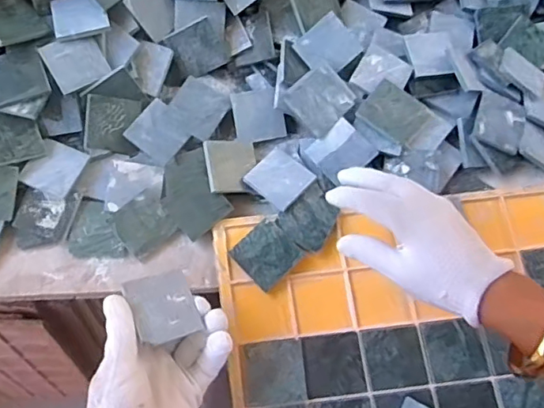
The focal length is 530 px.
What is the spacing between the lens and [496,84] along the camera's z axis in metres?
0.527

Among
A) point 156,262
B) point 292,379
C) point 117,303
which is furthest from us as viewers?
point 156,262

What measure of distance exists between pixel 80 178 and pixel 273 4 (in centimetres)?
25.9

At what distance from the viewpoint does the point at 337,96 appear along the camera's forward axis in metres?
0.499

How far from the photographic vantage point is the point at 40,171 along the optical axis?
1.561 feet

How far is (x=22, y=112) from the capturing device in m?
0.463

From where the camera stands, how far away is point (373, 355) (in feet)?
1.468

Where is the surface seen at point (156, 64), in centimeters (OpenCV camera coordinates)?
(-11.3, -13.6, 50.9)

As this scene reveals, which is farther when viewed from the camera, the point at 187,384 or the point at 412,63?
the point at 412,63

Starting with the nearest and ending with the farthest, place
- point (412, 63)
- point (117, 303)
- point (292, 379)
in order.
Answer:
point (117, 303)
point (292, 379)
point (412, 63)

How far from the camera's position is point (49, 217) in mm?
473

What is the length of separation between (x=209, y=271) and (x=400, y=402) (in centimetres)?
19.3

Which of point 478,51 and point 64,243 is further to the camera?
point 478,51

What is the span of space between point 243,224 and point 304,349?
0.123 meters

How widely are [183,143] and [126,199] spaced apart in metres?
0.075

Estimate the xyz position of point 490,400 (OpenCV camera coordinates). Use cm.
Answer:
(17.9, 16.1, 44.5)

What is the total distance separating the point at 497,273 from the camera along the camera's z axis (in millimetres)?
373

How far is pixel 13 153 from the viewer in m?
0.463

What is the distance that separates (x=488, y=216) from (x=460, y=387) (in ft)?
0.514

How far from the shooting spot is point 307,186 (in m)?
0.492

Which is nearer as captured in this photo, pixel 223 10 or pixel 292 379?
pixel 292 379

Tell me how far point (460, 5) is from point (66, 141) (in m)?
0.447

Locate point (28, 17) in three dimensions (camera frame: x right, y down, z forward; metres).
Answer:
(-0.228, -0.174, 0.480)
